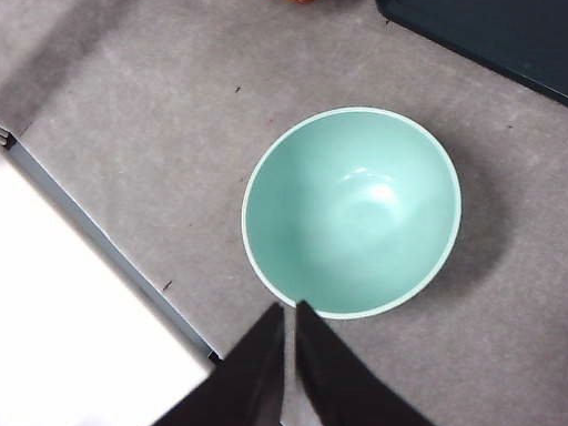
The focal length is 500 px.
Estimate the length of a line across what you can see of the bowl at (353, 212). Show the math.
Physical size ≈ 11.8 cm
Edges: (251, 175), (450, 248)
Size in pixels = √((450 - 251)² + (248 - 175)²) = 212 px
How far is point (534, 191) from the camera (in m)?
0.293
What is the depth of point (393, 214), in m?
0.314
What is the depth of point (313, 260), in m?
0.311
